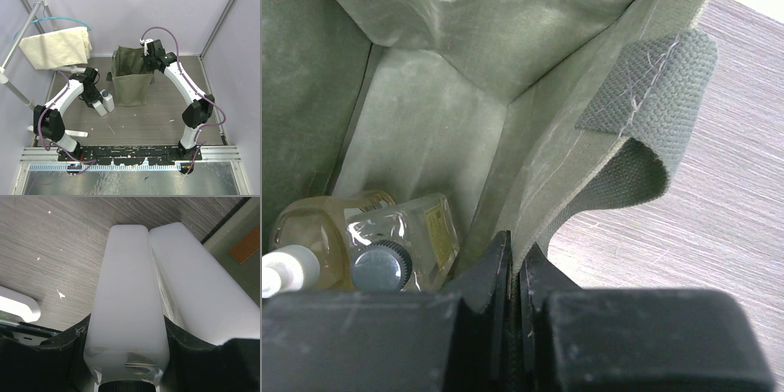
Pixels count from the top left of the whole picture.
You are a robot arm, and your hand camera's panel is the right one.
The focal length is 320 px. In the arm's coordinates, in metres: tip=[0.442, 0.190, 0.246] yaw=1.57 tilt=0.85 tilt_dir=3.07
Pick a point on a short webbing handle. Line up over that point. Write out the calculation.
Short webbing handle: pixel (645, 106)
Going straight down, the gripper lands at: (501, 210)
Gap right in the picture ≈ 0.036 m
Gap up in the picture ≈ 0.047 m
Picture right, in the arm's axes = (cos(yaw), sin(yaw)) = (cos(1.57), sin(1.57)) = (0.001, 1.000)
Picture up, in the arm's axes = (-sin(yaw), cos(yaw)) = (-1.000, 0.001)
Move = gap right × picture right + gap up × picture up = 0.036 × (0.001, 1.000) + 0.047 × (-1.000, 0.001) = (-0.047, 0.036) m
New position = tip + move = (0.442, 0.190) + (-0.047, 0.036) = (0.395, 0.226) m
Distance to move = √((-0.047)² + 0.036²) = 0.059 m
Already lined up (within 0.02 m)? 0.059 ≥ 0.02, so no
